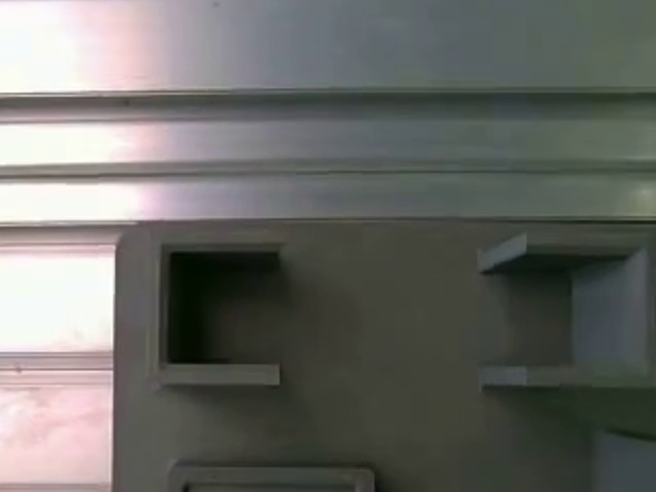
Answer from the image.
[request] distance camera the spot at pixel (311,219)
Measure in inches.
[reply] 10.0 inches.
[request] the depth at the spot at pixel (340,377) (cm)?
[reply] 24.0 centimeters.
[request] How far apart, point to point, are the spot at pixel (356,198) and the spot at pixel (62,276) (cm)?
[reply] 9.3 centimeters.
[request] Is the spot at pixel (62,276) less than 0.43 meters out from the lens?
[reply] Yep.
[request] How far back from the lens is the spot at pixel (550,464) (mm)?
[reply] 243 millimeters.
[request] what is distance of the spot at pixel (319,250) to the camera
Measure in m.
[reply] 0.246 meters.
